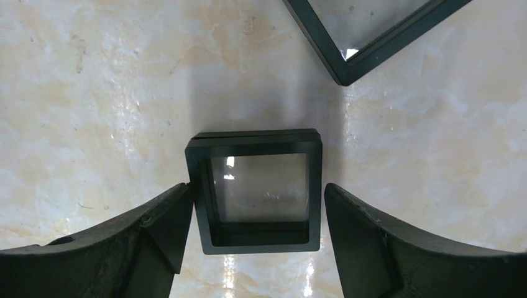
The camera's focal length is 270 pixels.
**What's the camera depth reading for the small black square box at (x=258, y=218)?**
Approximately 7 in

